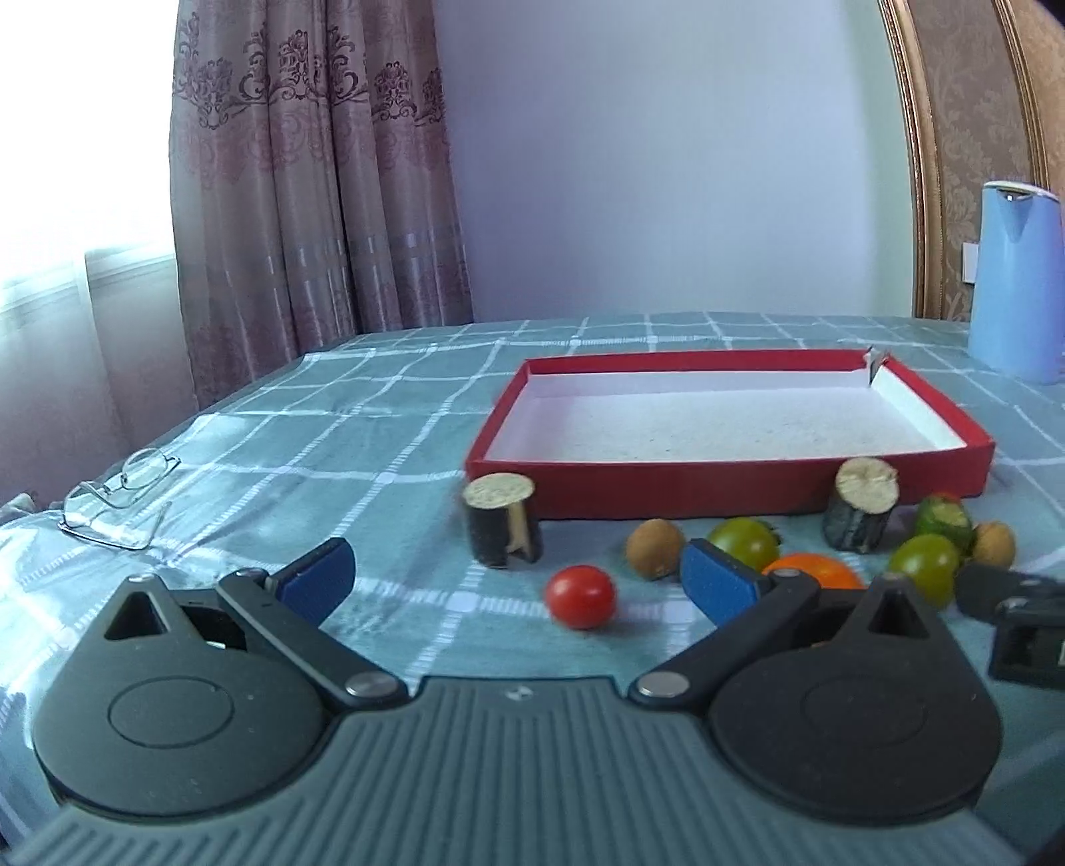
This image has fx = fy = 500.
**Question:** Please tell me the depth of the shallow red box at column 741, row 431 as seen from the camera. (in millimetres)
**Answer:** 319 mm

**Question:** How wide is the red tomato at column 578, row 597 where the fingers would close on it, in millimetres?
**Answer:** 28 mm

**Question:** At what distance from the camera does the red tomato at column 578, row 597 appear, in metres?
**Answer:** 0.177 m

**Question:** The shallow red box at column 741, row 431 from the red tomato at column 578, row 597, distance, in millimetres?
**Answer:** 202 mm

